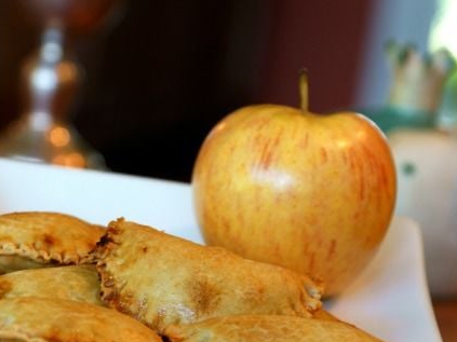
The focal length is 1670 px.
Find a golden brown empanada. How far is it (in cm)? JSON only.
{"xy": [62, 334], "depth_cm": 55.0}
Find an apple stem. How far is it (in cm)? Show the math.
Location: (304, 90)
Endpoints: (304, 67), (305, 111)
Span in pixels = √((305 − 304)² + (111 − 67)²) = 44 px
True span ≈ 1.9 cm
Depth = focal length × true span / span in pixels = 1670 × 1.9 / 44 = 72.1 cm
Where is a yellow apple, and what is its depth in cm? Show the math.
Location: (296, 190)
Endpoints: (197, 162), (391, 216)
Span in pixels = √((391 − 197)² + (216 − 162)²) = 201 px
True span ≈ 8.4 cm
Depth = focal length × true span / span in pixels = 1670 × 8.4 / 201 = 69.8 cm
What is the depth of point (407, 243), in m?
0.750
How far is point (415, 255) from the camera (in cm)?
73.9
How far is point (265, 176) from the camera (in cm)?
68.9
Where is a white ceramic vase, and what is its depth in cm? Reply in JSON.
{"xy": [453, 202], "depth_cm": 82.7}
